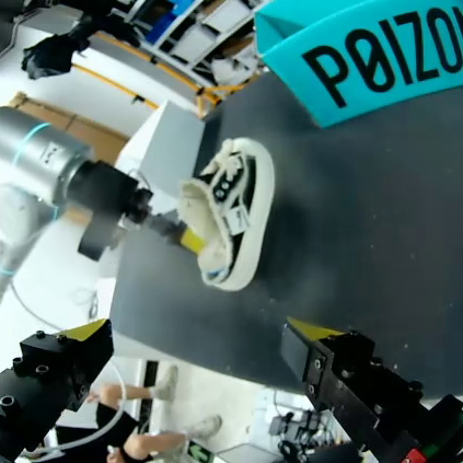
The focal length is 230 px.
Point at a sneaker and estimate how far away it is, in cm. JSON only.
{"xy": [226, 201], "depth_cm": 31.3}
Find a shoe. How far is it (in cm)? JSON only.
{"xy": [209, 426], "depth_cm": 104.0}
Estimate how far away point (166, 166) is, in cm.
54.0
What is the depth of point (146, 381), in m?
1.598
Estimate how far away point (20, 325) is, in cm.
113.9
